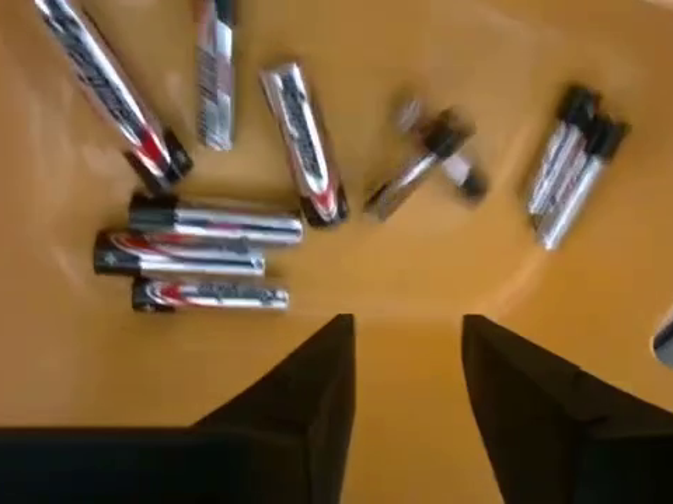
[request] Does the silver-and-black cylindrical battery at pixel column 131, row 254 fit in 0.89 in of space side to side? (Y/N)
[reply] Y
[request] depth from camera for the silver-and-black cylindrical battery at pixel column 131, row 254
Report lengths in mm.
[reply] It's about 129 mm away.
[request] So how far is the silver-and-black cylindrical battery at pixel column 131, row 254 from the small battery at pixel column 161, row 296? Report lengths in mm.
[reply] That's roughly 17 mm.
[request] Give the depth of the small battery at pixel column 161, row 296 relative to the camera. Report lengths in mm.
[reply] Looks like 139 mm.
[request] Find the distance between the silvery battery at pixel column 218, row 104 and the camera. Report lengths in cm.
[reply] Maybe 12.1 cm.
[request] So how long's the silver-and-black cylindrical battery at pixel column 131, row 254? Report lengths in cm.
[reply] I'd put the silver-and-black cylindrical battery at pixel column 131, row 254 at 4.7 cm.
